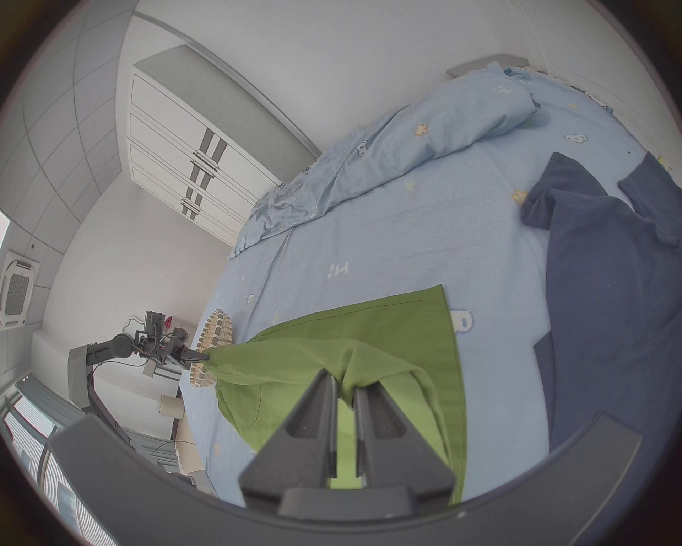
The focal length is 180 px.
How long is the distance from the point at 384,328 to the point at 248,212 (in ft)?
5.748

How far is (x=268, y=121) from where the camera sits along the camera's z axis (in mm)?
1120

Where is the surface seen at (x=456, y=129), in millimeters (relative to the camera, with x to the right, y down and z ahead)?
(241, -298, 278)

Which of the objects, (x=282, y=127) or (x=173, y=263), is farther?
(x=173, y=263)

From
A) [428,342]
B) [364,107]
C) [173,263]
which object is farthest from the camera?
[173,263]

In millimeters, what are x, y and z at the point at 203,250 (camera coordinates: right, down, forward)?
(-1940, -337, 2230)

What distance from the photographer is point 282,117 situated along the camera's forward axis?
1.163m

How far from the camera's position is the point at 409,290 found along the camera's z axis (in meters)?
0.246

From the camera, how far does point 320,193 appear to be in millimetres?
531

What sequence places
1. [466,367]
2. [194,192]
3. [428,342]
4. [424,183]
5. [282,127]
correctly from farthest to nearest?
[194,192], [282,127], [424,183], [428,342], [466,367]

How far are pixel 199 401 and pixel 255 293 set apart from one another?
52.5 centimetres

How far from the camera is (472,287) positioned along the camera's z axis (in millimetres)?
190

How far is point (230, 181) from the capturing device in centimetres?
123.8

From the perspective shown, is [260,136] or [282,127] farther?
[282,127]

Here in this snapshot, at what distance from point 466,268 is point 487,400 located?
0.153 m

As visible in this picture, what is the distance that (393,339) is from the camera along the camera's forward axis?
8.68 inches

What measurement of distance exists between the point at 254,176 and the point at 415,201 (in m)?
1.277

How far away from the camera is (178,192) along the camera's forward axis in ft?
4.717

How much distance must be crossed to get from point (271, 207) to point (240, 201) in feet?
2.940

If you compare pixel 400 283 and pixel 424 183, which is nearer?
pixel 400 283

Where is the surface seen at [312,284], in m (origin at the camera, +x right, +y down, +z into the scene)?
(-0.060, 0.022, 0.400)

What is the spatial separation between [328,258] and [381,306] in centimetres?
19.2

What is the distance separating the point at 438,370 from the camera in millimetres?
170
